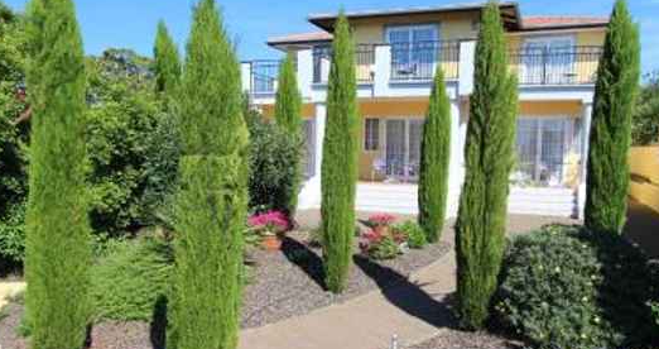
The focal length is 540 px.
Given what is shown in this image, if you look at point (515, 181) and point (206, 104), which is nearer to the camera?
point (206, 104)

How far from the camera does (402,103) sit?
21669 mm

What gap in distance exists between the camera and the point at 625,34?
1007cm

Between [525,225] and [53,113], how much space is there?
39.3 ft

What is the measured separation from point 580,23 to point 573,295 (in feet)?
55.7

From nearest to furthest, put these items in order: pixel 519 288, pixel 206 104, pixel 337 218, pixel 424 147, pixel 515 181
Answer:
1. pixel 206 104
2. pixel 519 288
3. pixel 337 218
4. pixel 424 147
5. pixel 515 181

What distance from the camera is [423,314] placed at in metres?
8.12

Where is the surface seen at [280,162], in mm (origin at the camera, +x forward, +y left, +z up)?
(12711, 1110, 272)

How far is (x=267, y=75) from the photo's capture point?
856 inches

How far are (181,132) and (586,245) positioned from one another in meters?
4.77

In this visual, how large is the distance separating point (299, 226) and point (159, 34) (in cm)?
747

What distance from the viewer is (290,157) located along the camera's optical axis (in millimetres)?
12921

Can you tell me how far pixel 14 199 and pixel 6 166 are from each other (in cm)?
84

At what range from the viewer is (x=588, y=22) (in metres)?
20.0

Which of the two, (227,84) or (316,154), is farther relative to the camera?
(316,154)

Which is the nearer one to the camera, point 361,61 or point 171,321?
point 171,321

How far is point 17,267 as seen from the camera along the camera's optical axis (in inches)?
497

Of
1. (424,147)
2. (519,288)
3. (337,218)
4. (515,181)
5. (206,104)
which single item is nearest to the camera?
(206,104)

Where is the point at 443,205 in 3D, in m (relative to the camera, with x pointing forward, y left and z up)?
(13.11, -2.79, -0.75)

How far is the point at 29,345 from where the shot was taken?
24.3 ft

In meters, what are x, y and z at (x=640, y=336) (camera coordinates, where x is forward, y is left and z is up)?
(5.83, -3.49, -1.82)

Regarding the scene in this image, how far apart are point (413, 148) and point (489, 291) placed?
15.2 metres

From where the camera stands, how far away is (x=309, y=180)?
63.4 feet
